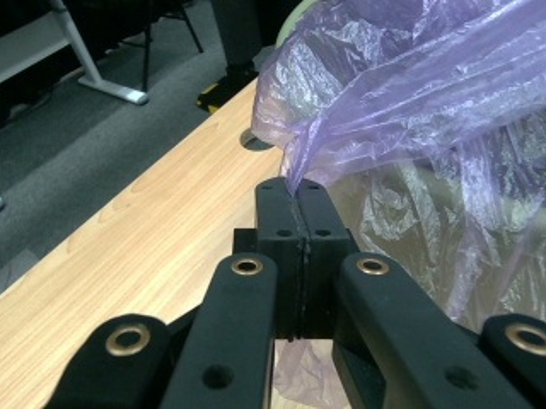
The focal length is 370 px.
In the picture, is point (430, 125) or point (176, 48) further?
point (176, 48)

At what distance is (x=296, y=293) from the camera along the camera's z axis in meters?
0.087

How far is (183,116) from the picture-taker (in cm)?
163.4

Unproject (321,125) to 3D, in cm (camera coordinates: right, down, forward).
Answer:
(1.7, -2.7, 12.9)

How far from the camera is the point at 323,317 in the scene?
0.290ft

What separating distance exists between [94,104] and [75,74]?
1.156 feet

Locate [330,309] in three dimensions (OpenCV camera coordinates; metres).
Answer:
(0.013, 0.024, 0.087)

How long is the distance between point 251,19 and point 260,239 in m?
1.450

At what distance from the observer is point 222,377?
0.168 feet

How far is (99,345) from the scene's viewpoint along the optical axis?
0.183ft

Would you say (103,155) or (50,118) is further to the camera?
(50,118)

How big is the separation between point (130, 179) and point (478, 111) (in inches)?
55.34

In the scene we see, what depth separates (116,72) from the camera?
1.948 metres

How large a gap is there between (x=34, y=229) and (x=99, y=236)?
3.745 feet

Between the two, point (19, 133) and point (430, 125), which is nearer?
point (430, 125)

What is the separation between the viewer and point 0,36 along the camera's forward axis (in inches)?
62.01

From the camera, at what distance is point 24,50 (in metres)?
1.594

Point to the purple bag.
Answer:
[372,120]
